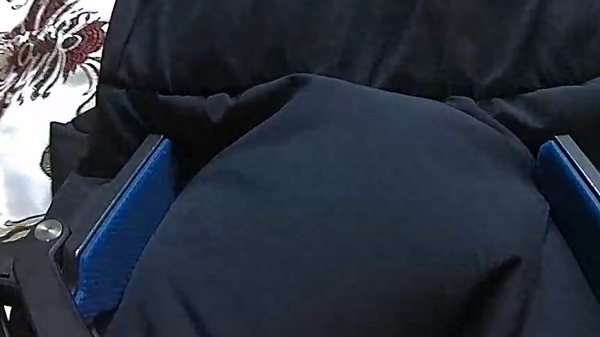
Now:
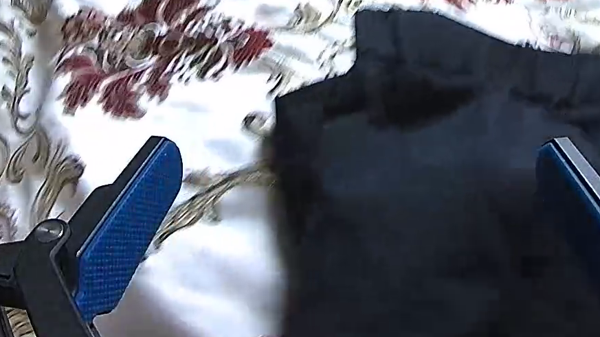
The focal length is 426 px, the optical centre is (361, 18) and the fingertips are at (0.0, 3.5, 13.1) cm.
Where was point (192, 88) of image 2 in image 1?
[23, 107]
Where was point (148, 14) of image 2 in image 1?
[29, 23]
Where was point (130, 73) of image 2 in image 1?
out of view
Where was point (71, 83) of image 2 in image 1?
out of view
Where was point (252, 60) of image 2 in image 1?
[82, 62]
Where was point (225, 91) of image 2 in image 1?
[49, 108]
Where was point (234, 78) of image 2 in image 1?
[62, 89]
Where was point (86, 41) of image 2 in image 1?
out of view
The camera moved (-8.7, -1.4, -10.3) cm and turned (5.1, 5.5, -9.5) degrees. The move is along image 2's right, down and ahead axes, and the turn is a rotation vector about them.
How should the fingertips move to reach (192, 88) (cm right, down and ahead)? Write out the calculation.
Same point in image 1: (23, 107)
Lens distortion: too large to triangulate
Depth by eye ≈ 24.0 cm
Right of the camera ≈ -10.2 cm
Down from the camera ≈ 4.2 cm
From the fingertips = (right, down, depth) − fingertips = (-10.2, 4.2, 24.0) − (0.0, 3.5, 13.1) = (-10.2, 0.7, 10.9) cm
If I closed now, would that point be between the fingertips? no
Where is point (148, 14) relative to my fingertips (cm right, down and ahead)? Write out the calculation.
Same point in image 1: (29, 23)
Lens distortion: too large to triangulate
Depth by eye ≈ 31.4 cm
Right of the camera ≈ -17.3 cm
Down from the camera ≈ -0.4 cm
From the fingertips = (right, down, depth) − fingertips = (-17.3, -0.4, 31.4) − (0.0, 3.5, 13.1) = (-17.3, -3.9, 18.3) cm
If I closed now, would that point be between the fingertips? no
